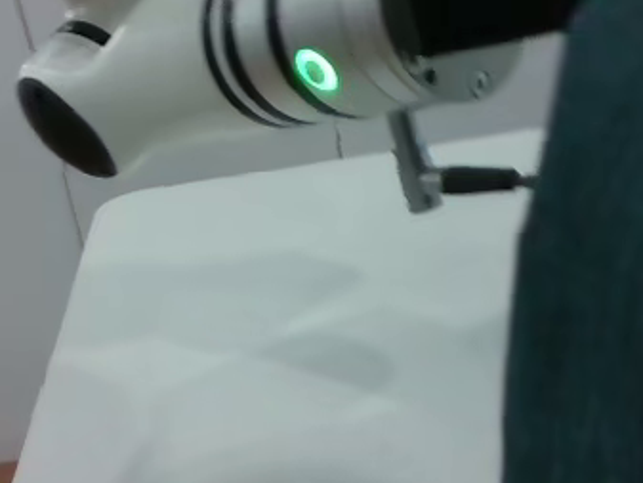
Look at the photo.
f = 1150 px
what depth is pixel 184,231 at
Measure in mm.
656 millimeters
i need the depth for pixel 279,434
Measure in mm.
437 millimeters
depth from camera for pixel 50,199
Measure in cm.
173.9 centimeters
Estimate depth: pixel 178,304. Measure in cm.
56.1 centimeters
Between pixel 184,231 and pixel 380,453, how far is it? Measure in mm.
271 millimeters
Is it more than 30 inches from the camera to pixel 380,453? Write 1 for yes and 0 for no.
0
